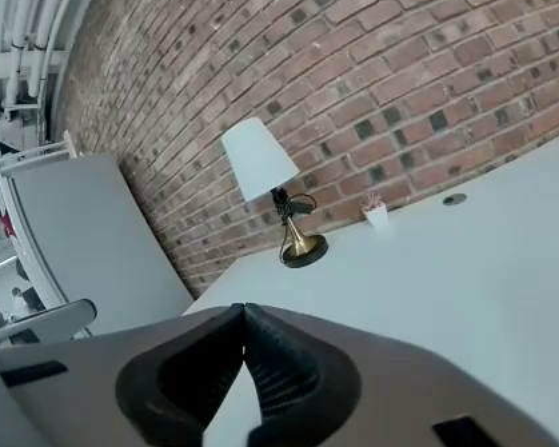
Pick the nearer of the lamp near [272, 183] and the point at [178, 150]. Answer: lamp near [272, 183]
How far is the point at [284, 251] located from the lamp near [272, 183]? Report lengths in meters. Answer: 0.226
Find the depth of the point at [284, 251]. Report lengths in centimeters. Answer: 58.9
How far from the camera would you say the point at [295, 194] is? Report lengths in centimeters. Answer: 61.9
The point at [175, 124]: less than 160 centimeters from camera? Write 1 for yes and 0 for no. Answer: 1
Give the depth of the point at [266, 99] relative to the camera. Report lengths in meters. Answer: 0.518
